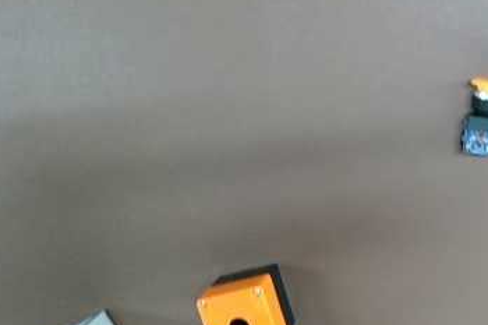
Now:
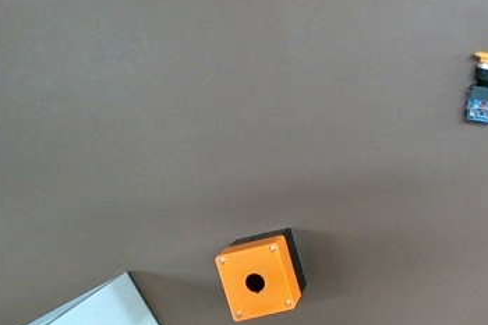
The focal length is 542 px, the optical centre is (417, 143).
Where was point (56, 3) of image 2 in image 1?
[16, 27]
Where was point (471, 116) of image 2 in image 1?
[468, 148]
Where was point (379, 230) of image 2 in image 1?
[371, 266]
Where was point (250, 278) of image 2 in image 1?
[234, 322]
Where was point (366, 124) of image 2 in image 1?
[355, 155]
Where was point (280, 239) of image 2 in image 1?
[266, 279]
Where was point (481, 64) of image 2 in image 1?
[478, 93]
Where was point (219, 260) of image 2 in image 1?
[200, 303]
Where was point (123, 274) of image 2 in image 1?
[100, 313]
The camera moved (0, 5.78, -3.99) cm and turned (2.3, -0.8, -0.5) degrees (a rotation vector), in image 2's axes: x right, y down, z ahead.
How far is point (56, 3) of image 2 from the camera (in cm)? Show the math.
Same point in image 1: (16, 27)
Lens distortion: too large to triangulate
Estimated depth ≈ 61.6 cm
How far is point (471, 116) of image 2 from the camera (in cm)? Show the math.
Same point in image 1: (468, 148)
Lens distortion: small
Corrected for the turn = (468, 148) rotated by (-2.3, 0.8, 0.5) degrees = (476, 170)
Parallax in y = 170 - 116 = 54 px
Pixels from centre = 170 - 143 = 27 px
Depth = (focal length × move down - pixels from centre × move ahead) / parallax = (542 × 5.78 - 27 × (-3.99)) / 54 = (3132.76 - (-107.73)) / 54 = 3240.49 / 54 = 60.0 cm
